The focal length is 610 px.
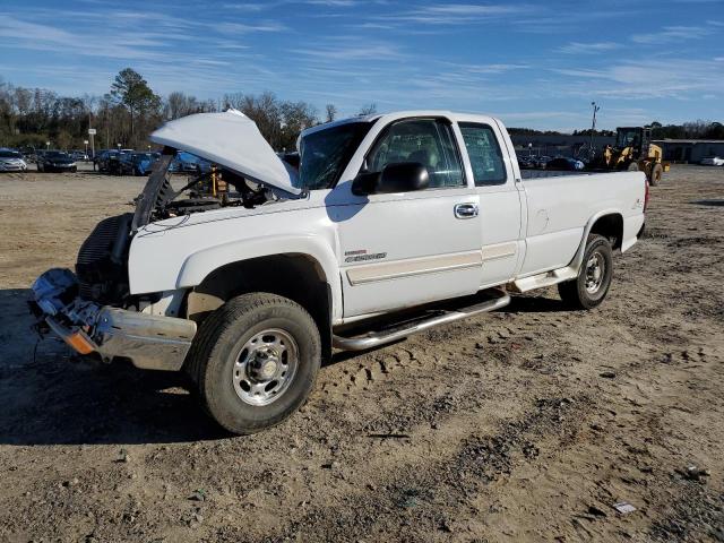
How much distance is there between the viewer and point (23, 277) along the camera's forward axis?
8.05 m

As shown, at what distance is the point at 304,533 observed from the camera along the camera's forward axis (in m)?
2.98

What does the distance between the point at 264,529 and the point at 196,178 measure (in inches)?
130

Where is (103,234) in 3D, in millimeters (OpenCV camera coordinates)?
(-1831, -260, 4344)

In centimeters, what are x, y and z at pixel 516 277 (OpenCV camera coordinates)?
(147, 6, 583)

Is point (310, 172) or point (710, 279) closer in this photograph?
point (310, 172)

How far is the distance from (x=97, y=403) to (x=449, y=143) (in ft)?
11.1

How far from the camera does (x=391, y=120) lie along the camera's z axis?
4.74 metres

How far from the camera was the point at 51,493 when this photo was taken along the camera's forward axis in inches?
130

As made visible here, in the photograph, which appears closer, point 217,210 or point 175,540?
point 175,540

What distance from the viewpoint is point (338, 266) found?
14.1 ft

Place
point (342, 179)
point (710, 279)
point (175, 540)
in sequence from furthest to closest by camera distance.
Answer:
1. point (710, 279)
2. point (342, 179)
3. point (175, 540)

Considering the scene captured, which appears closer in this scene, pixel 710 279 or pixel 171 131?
pixel 171 131

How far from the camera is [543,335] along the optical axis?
609cm

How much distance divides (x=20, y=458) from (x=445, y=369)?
3.13m

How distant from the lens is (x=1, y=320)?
612 centimetres

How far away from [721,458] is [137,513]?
334 centimetres

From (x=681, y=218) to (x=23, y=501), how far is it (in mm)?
16577

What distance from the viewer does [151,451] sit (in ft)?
12.4

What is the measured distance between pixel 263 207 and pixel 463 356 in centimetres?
241

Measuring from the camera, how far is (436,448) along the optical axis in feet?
12.5

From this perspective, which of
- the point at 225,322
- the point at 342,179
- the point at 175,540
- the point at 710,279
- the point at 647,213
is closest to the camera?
the point at 175,540

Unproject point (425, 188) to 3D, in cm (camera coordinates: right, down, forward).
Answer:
(49, -64, 471)
